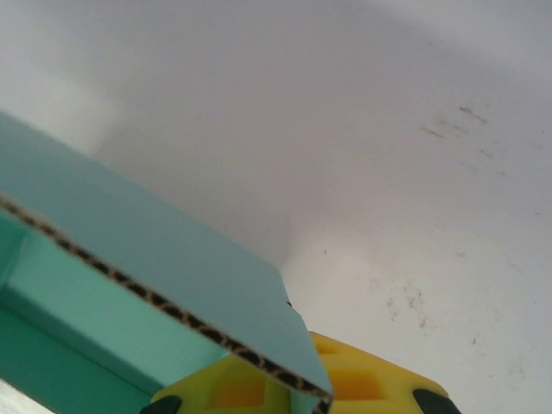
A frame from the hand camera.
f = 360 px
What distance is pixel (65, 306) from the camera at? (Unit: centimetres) ~22.6 centimetres
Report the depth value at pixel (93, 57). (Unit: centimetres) ~24.9 centimetres
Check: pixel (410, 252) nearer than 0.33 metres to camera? yes
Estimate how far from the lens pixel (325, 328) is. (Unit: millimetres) ~227 millimetres
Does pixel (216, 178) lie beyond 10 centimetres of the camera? yes
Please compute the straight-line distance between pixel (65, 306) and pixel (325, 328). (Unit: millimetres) ~163 millimetres
